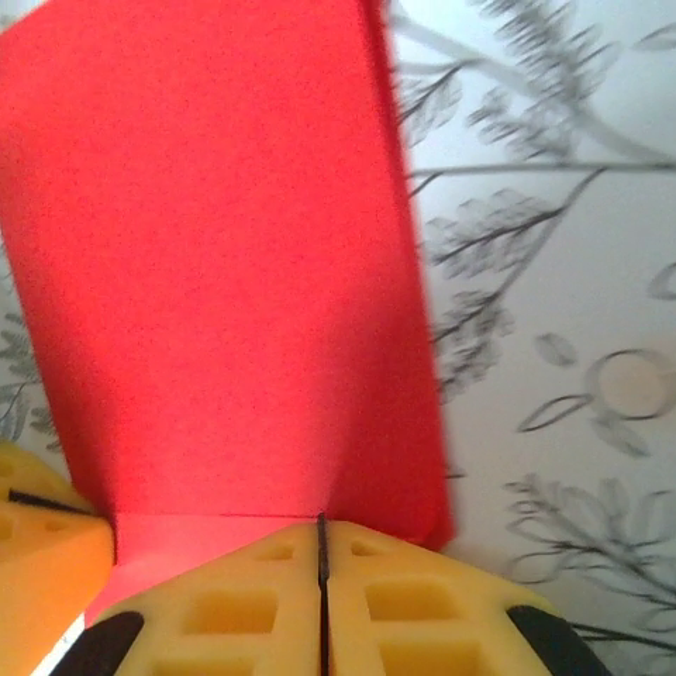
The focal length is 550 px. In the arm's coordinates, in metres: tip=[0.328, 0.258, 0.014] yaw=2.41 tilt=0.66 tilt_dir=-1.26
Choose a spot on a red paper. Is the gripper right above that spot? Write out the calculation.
Red paper: pixel (192, 158)
Going straight down, the gripper lands at: (330, 542)
Gap right in the picture ~ -0.025 m
Gap up in the picture ~ 0.067 m
Picture right, in the arm's axes = (cos(yaw), sin(yaw)) = (cos(2.41), sin(2.41)) = (-0.744, 0.668)
Picture up, in the arm's axes = (-sin(yaw), cos(yaw)) = (-0.668, -0.744)
Move = gap right * picture right + gap up * picture up = -0.025 * (-0.744, 0.668) + 0.067 * (-0.668, -0.744) = (-0.026, -0.067) m
New position = tip + move = (0.328, 0.258) + (-0.026, -0.067) = (0.302, 0.191) m
Length of the move = sqrt((-0.026)**2 + (-0.067)**2) = 0.072 m
Lined up (within 0.02 m)? 0.072 >= 0.02, so no
